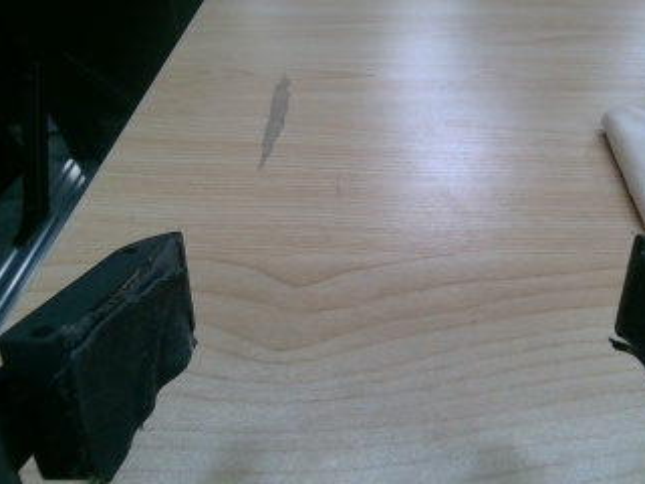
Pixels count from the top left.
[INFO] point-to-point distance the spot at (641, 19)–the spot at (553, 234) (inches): 11.7
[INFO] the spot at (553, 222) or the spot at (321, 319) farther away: spot at (553, 222)
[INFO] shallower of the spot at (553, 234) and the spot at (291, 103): spot at (553, 234)
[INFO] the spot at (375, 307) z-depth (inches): 5.7
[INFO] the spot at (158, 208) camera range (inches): 7.1
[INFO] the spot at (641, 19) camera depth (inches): 13.1
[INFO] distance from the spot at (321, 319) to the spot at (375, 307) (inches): 0.7
